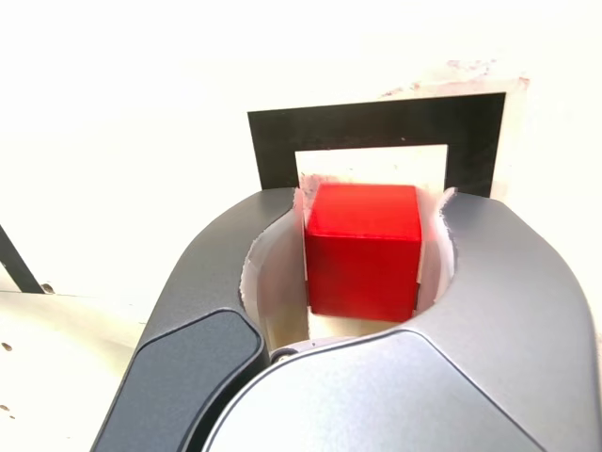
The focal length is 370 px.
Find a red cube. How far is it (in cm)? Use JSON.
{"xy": [362, 233], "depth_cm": 12.6}
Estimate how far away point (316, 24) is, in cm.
12.9
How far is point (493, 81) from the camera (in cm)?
12.8
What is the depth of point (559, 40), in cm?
11.8
